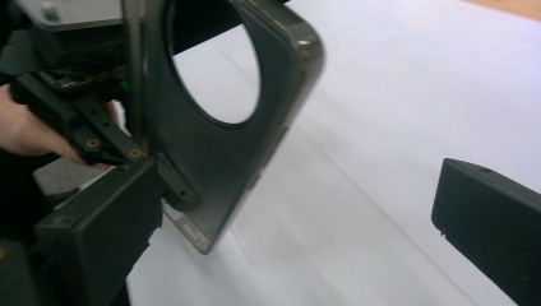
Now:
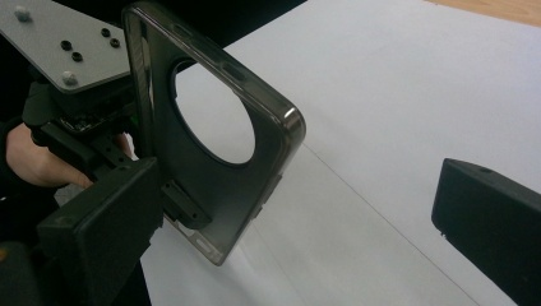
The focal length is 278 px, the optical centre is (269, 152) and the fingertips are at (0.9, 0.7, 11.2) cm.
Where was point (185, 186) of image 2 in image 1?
[175, 160]
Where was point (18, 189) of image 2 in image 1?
out of view
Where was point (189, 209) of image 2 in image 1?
[177, 186]
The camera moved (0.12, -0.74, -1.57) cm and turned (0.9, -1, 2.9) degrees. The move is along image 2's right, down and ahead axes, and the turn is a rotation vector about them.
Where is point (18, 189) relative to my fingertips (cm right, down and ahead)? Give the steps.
In image 1: out of view, so can't triangulate
Estimated depth: about 23.1 cm
Right of the camera: about -21.1 cm
Down from the camera: about 3.1 cm
From the fingertips = (right, down, depth) - fingertips = (-21.1, 3.1, 23.1) - (0.9, 0.7, 11.2) = (-22.0, 2.4, 11.9) cm
If I closed now, would that point be between the fingertips? no
